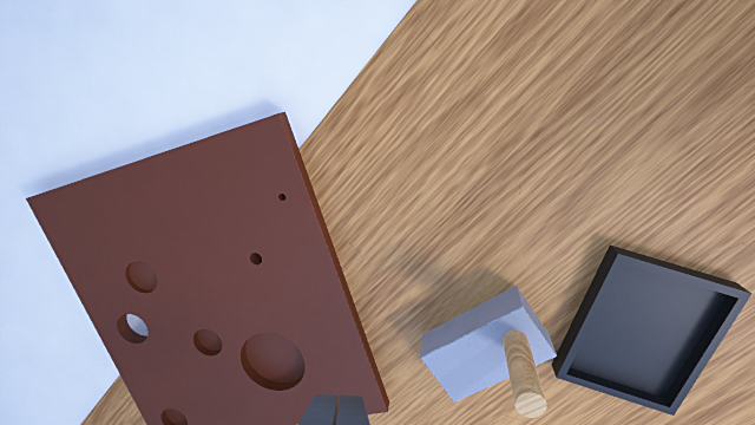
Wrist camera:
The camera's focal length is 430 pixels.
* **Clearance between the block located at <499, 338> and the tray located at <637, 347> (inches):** 0.4 in
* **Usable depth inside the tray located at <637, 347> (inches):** 0.3 in
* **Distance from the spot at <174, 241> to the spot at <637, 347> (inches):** 11.1 in
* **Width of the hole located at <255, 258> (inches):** 0.3 in
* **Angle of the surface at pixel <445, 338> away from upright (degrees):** 1°
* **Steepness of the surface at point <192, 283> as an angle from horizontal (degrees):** 0°
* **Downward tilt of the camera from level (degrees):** 70°
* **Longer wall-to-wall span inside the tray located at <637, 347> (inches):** 2.9 in
